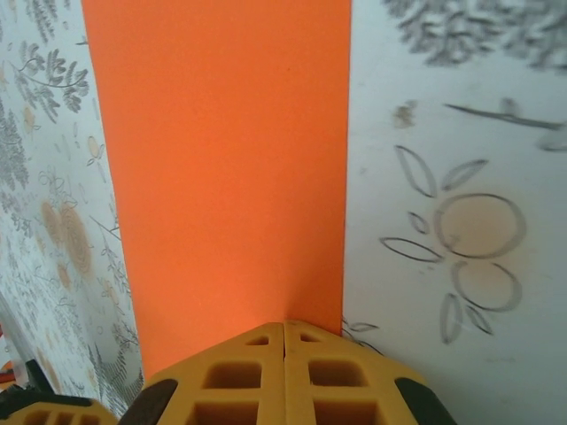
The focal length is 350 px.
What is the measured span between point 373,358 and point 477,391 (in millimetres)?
19

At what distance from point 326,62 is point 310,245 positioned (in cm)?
3.9

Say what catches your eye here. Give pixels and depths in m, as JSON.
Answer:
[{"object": "paper", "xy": [221, 159], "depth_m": 0.094}]

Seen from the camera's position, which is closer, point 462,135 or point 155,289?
point 462,135

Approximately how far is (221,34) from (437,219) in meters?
0.064

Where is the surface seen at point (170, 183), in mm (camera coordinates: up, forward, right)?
(9, 115, -38)

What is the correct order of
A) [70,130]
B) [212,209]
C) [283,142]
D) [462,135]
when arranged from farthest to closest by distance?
[70,130] > [212,209] > [283,142] > [462,135]

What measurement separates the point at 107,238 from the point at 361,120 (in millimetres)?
145

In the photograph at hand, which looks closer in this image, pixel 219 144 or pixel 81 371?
pixel 219 144

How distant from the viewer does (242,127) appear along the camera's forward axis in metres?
0.086

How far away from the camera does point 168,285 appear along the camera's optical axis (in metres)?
0.135

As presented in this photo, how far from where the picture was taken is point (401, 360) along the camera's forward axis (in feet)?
0.237

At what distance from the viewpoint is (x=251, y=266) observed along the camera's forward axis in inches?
3.82

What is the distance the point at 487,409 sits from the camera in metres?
0.063

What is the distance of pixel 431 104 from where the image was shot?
5.7 cm

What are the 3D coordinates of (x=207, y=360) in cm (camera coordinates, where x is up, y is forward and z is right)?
(-3.0, 7.0, -1.6)

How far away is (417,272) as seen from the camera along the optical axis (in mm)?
65

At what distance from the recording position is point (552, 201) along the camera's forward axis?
49 mm
